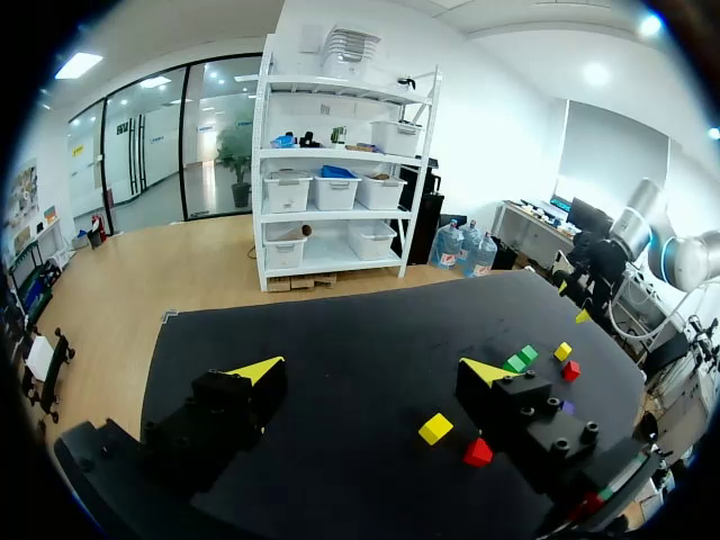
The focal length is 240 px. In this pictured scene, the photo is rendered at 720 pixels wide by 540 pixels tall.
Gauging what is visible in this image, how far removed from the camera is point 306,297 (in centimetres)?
160.2

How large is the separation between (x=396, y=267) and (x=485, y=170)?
5.056 feet

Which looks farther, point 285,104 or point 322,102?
point 322,102

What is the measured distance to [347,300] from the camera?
50.2 centimetres

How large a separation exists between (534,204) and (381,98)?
241.5cm

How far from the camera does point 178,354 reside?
0.960 feet

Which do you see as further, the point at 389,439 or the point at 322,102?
the point at 322,102

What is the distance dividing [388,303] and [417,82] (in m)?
1.91

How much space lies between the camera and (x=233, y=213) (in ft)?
8.72

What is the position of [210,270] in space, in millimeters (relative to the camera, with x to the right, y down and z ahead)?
(-1342, -38, 1666)

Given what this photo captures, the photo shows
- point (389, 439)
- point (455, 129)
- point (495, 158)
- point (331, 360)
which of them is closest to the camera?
point (389, 439)

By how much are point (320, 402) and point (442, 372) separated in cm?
20.9

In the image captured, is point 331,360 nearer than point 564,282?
Yes

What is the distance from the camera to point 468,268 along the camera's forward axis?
83.48 inches

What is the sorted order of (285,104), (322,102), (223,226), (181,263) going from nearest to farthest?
(285,104) → (322,102) → (181,263) → (223,226)

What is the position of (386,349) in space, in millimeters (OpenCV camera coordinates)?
(28, 131, 404)

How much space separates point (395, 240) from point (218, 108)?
2.58m

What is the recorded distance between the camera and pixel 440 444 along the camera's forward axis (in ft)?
0.84

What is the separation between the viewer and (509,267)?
2.27 metres

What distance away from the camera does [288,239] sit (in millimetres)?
1502

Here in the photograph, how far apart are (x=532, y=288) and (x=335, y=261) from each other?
1.34 metres

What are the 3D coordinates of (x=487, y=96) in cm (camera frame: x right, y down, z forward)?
(127.0, -194.4, 179.1)

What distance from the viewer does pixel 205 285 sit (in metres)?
1.50
